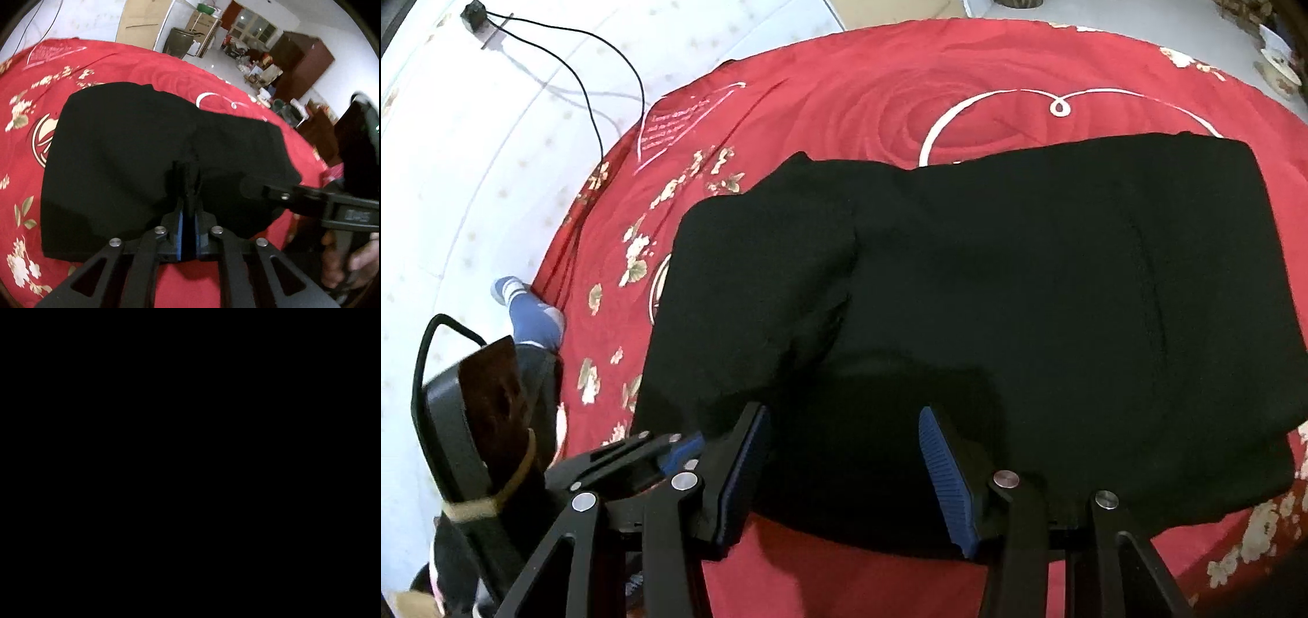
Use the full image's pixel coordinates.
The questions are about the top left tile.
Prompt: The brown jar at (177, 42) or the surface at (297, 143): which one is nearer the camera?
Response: Going with the surface at (297, 143).

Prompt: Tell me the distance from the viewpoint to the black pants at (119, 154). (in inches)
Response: 5 in, roughly.

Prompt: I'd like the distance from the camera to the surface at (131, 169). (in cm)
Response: 12 cm.

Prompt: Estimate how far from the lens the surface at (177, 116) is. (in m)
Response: That's 0.19 m.

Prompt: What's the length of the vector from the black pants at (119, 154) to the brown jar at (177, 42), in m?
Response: Approximately 1.94 m.

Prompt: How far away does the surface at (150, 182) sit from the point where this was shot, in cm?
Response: Looks like 13 cm.

